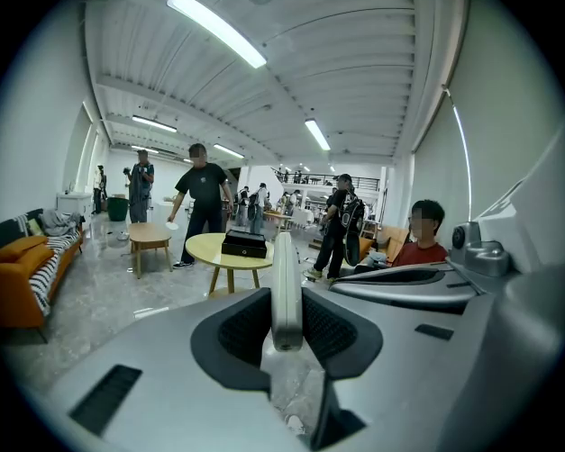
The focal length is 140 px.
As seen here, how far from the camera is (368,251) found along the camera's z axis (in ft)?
7.830

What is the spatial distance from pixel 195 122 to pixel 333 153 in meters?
4.264

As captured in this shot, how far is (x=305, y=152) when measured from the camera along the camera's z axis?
4.346 meters

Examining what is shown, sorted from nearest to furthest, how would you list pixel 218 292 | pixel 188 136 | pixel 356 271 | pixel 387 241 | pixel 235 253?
1. pixel 235 253
2. pixel 218 292
3. pixel 356 271
4. pixel 387 241
5. pixel 188 136

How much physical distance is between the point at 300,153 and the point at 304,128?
159.9 cm

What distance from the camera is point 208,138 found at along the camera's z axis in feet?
12.287

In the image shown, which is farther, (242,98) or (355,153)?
(355,153)

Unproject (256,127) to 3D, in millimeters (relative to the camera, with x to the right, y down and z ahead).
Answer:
(-690, -2602, 3095)

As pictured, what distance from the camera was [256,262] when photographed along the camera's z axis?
0.696 metres

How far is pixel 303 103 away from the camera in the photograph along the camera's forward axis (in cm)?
202.7

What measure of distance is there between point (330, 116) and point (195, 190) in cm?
286.0

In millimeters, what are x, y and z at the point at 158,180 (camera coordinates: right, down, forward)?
(-4895, -1772, 4122)

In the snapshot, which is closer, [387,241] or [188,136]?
[387,241]

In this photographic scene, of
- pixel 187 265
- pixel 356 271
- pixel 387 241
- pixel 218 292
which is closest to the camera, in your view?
pixel 218 292

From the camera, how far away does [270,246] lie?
1.035 metres

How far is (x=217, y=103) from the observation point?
6.968 feet

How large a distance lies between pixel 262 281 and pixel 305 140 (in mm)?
3764

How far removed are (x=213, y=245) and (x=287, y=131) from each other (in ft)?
11.585

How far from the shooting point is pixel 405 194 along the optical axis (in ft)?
7.559

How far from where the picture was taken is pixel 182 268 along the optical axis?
1711mm

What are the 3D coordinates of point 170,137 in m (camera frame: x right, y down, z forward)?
(-3.539, -2.797, 3.125)

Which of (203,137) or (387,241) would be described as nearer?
(387,241)

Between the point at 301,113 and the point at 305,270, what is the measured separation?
315.6 cm
